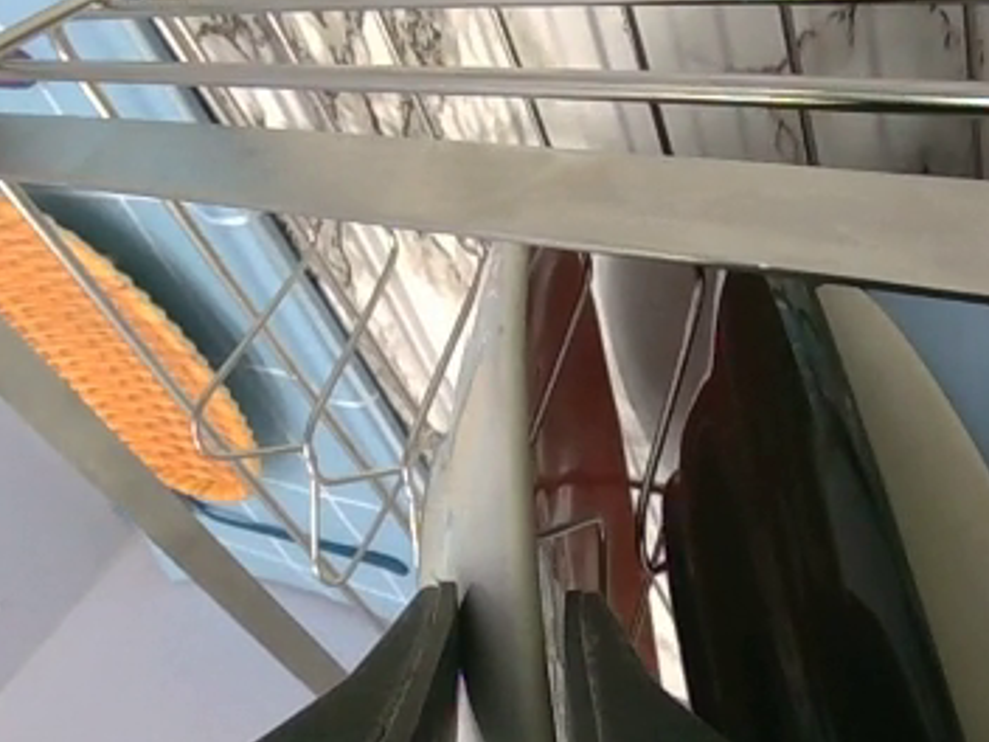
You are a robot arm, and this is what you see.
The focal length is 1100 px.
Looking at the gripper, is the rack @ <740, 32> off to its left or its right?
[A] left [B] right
[B] right
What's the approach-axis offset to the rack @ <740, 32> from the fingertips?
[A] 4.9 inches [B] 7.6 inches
[A] 4.9 inches
